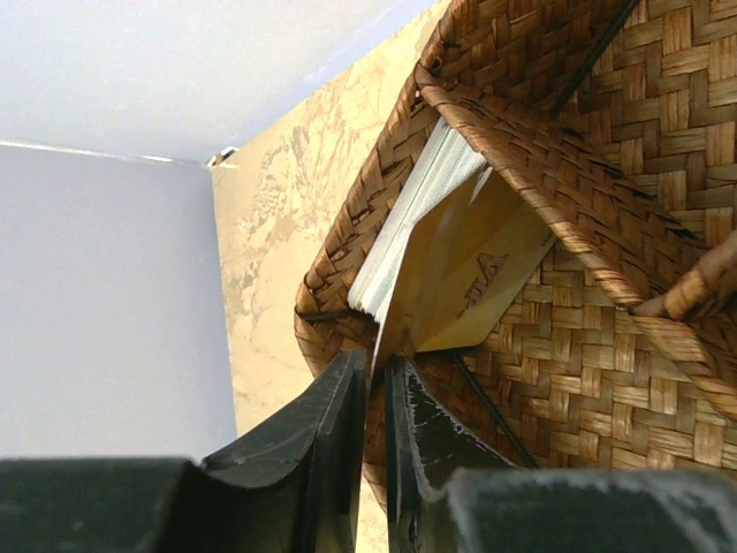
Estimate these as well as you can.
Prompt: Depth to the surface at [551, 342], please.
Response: 18.8 cm

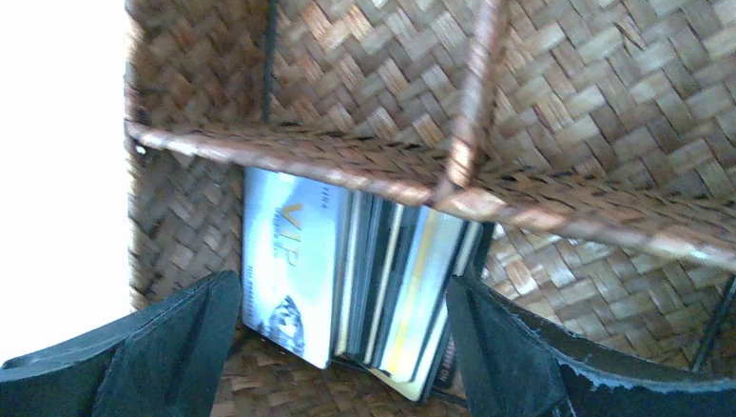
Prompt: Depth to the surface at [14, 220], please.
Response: 25.7 cm

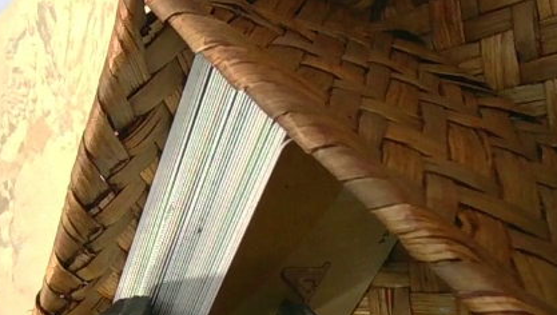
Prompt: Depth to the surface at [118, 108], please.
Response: 11.7 cm

